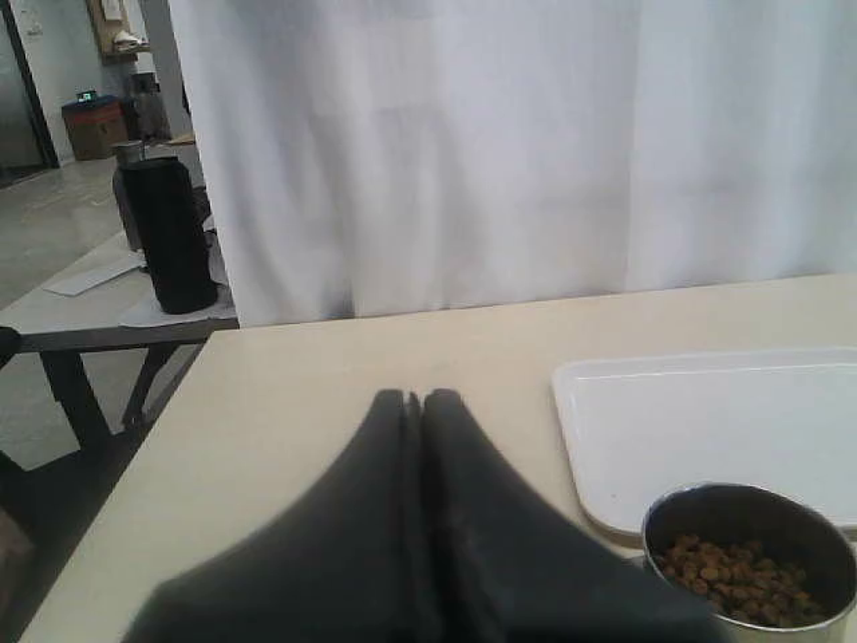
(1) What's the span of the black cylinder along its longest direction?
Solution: 20.2 cm
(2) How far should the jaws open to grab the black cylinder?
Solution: 8.0 cm
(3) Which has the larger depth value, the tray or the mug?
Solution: The tray
